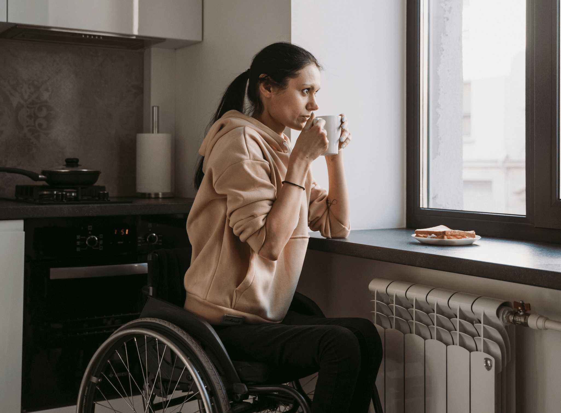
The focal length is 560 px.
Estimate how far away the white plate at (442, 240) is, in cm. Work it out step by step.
Opposite edges: (412, 236), (480, 238)
Actual size ≈ 18.8 cm
Size in the image = √((480 − 412)² + (238 − 236)²) = 68 px
Distance = focal length × actual size / size in the image = 560 × 18.8 / 68 = 154.8 cm
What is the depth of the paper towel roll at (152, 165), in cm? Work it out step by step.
Opposite edges: (154, 133), (154, 197)
Actual size ≈ 28.1 cm
Size in the image = 197 − 133 = 64 px
Distance = focal length × actual size / size in the image = 560 × 28.1 / 64 = 245.9 cm
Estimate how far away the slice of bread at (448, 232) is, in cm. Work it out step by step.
Opposite edges: (415, 232), (474, 232)
Actual size ≈ 16.8 cm
Size in the image = 474 − 415 = 59 px
Distance = focal length × actual size / size in the image = 560 × 16.8 / 59 = 159.5 cm
